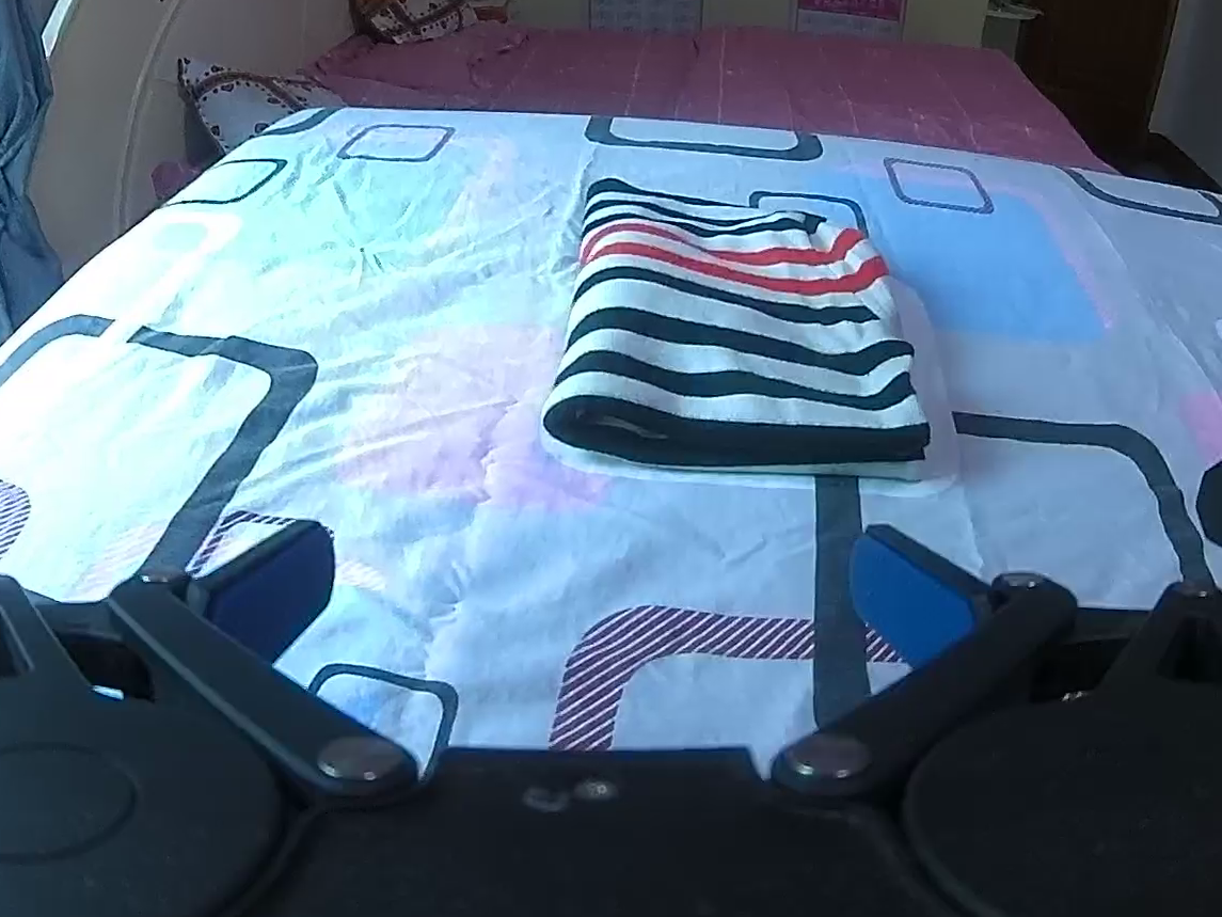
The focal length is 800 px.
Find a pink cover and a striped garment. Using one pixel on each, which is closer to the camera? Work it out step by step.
Pink cover: at (933, 96), depth ≈ 171.8 cm
Striped garment: at (731, 336), depth ≈ 45.7 cm
Compare the depths: 45.7 < 171.8
Closer: striped garment
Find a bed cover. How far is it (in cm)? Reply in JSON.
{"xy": [334, 332], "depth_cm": 52.1}
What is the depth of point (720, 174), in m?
0.753
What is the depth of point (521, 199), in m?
0.693
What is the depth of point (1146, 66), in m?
2.935
